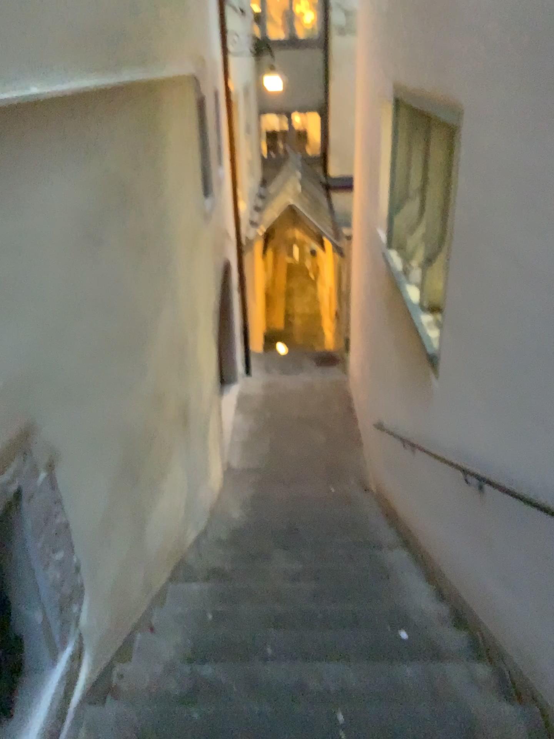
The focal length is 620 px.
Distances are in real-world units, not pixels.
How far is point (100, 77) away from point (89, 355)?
1.14 meters

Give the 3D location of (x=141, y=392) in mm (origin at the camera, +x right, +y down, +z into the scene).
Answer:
(-673, 156, 3094)

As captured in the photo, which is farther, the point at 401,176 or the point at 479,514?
the point at 401,176

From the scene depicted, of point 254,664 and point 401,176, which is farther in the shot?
point 401,176

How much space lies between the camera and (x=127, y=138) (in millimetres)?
2881

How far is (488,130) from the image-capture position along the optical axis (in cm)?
253

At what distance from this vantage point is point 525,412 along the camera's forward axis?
2244 millimetres

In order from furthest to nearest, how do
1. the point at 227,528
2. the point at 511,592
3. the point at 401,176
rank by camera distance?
the point at 227,528 → the point at 401,176 → the point at 511,592

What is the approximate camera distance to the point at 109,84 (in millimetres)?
2615

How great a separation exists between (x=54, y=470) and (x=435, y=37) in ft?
9.59

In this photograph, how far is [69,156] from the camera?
2.15 metres

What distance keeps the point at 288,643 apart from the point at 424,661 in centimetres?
60

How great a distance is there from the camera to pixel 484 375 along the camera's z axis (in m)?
2.63

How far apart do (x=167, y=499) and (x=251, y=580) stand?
71 cm

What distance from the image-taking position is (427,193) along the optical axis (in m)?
4.33

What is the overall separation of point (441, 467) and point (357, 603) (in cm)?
87

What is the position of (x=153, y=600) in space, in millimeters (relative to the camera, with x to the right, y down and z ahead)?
(-677, 1316, 3404)

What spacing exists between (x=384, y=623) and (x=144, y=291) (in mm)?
2049

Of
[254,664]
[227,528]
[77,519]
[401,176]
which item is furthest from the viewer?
[227,528]

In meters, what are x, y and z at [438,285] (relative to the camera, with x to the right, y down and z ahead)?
(1.08, -0.50, 4.10)

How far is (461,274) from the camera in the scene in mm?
3004

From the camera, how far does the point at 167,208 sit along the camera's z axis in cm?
393

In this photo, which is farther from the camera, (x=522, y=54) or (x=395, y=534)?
(x=395, y=534)
